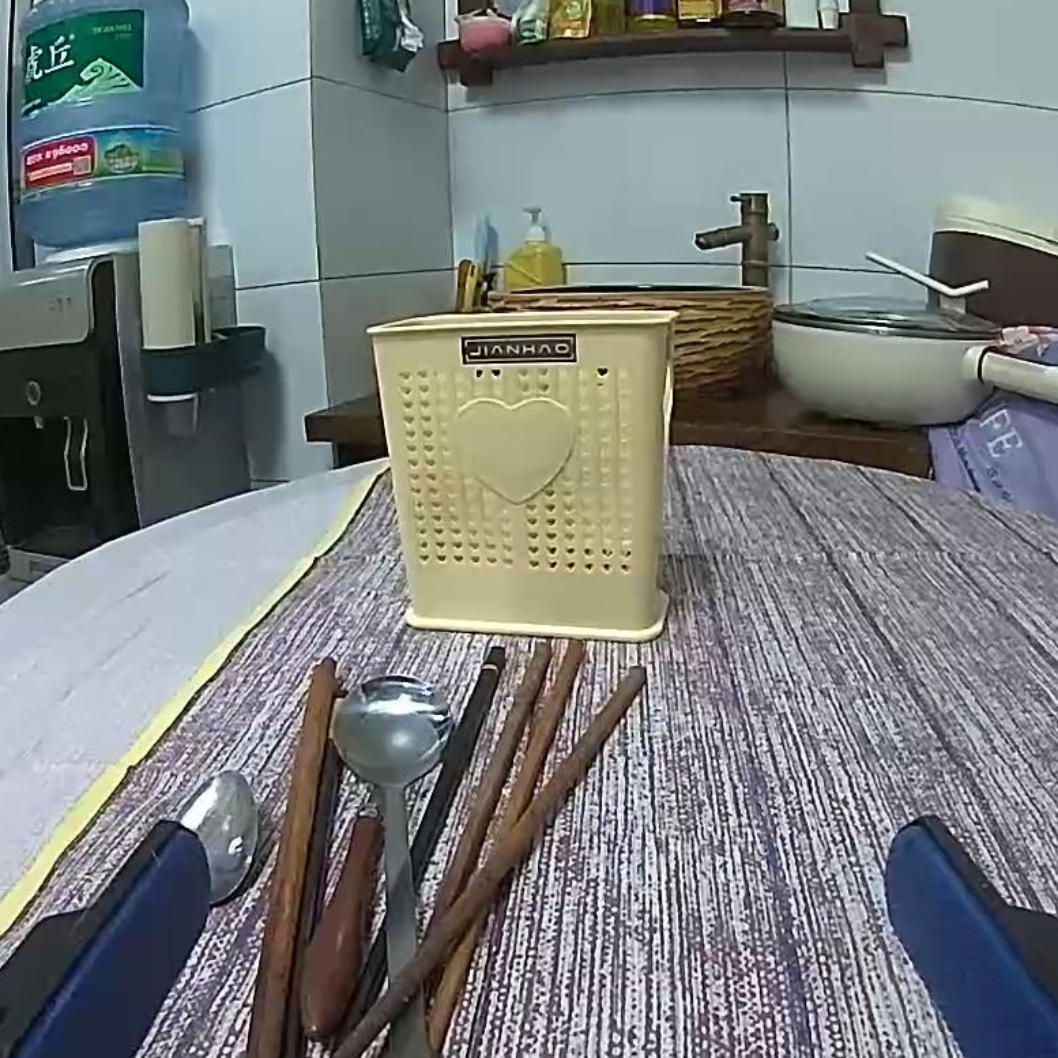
- the cream perforated utensil holder width, estimated: 13.1 centimeters
- larger camera distance the cream perforated utensil holder or the smaller spoon at (221, 812): The cream perforated utensil holder
- spatial distance the cream perforated utensil holder at (524, 425) to the smaller spoon at (221, 812): 21.4 centimeters
